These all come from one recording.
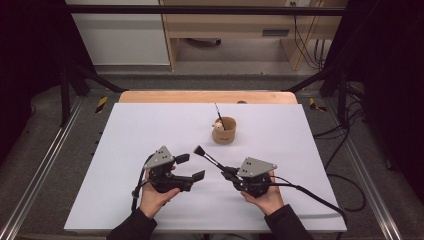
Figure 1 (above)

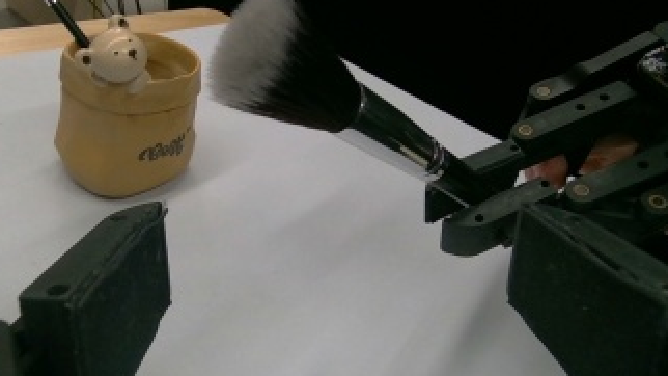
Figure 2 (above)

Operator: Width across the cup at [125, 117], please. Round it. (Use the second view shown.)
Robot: 0.07 metres.
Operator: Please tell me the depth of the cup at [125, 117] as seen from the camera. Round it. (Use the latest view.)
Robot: 0.24 metres.
